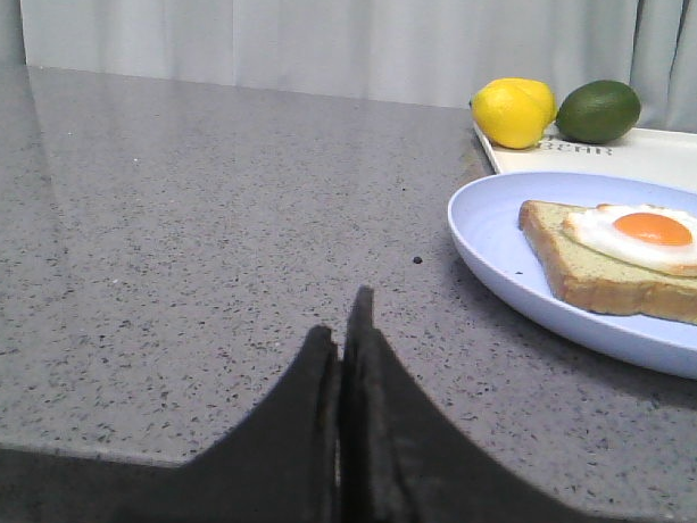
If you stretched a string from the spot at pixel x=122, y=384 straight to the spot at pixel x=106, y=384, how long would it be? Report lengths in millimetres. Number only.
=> 6
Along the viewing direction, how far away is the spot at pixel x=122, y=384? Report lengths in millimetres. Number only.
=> 224
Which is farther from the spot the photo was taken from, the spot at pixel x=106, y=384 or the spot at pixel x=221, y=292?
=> spot at pixel x=221, y=292
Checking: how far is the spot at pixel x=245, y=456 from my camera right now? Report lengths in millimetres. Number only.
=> 70
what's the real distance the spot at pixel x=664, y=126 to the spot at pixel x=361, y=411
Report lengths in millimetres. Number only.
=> 803
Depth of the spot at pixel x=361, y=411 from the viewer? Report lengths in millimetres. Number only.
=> 93
